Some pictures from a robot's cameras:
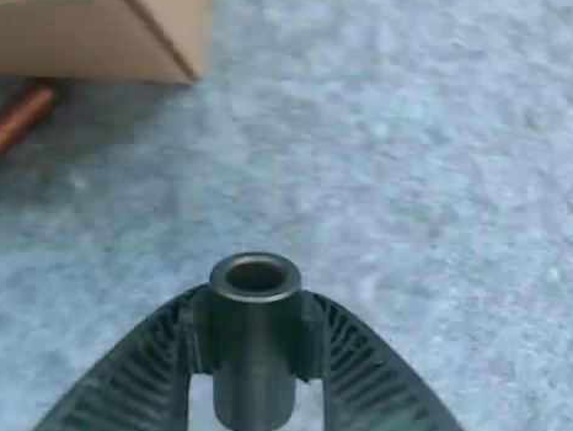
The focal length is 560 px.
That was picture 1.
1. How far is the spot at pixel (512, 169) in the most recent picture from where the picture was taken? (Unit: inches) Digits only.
6.1
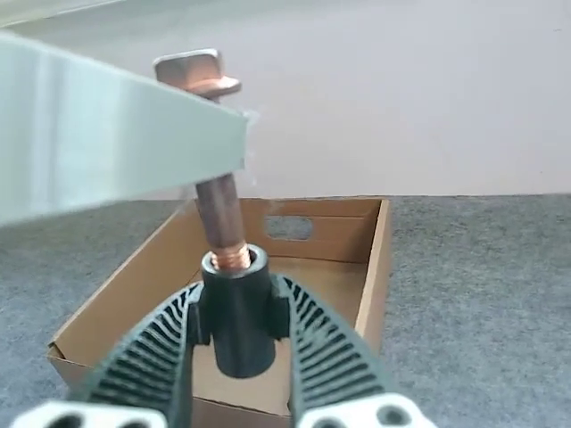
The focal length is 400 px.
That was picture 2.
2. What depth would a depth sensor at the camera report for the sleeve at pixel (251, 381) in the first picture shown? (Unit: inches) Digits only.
4.4
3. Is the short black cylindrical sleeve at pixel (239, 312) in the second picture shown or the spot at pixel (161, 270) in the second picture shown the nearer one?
short black cylindrical sleeve at pixel (239, 312) in the second picture shown
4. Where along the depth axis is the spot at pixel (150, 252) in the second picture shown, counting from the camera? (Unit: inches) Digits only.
12.4
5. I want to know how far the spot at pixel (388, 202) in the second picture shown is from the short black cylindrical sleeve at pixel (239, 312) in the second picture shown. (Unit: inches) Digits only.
8.4
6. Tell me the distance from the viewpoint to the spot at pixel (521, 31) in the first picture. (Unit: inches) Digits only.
6.3
